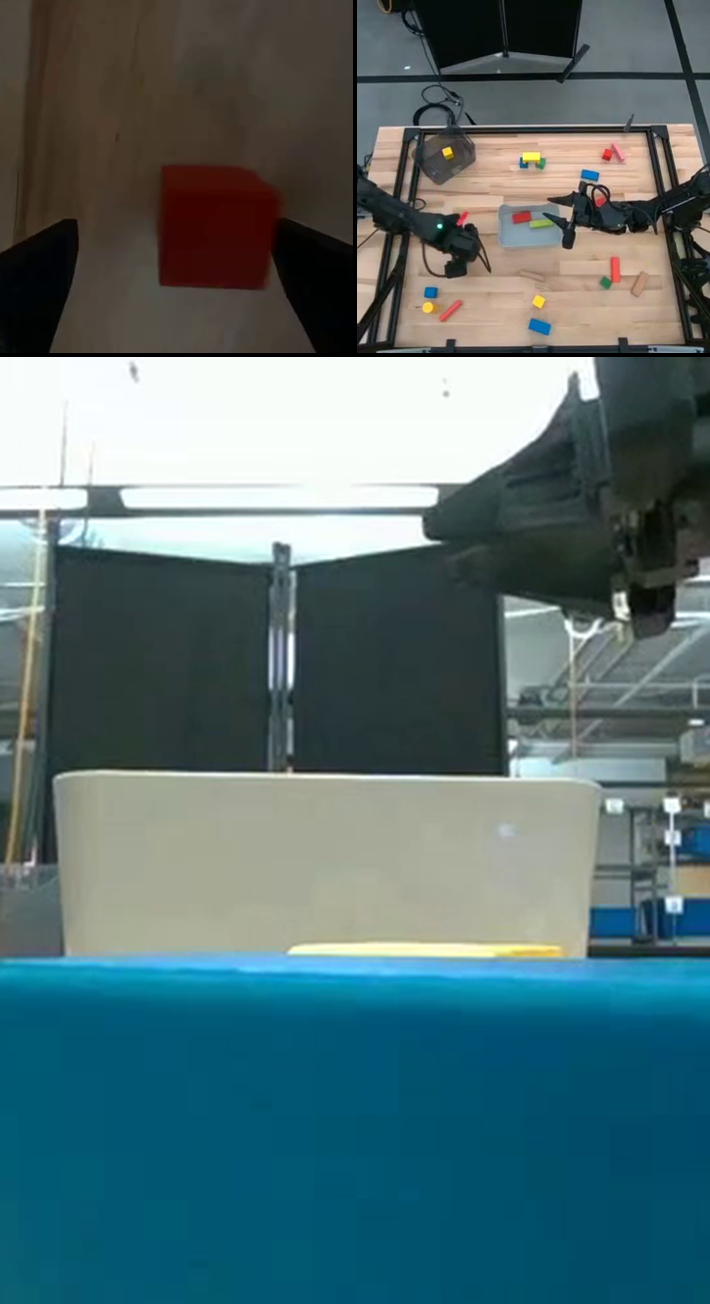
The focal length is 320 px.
Looking at the image, how far left or right of the fingertips is the small red cube at (214, 225)?
right by 0.7 centimeters
i need the depth for the small red cube at (214, 225)
[a] 2.1 centimeters [b] 5.2 centimeters [c] 3.3 centimeters [d] 8.1 centimeters
[d]
Which direction, up or down in its own view, must the hand go to point right at the small red cube at (214, 225)?
[a] down [b] up
[b]
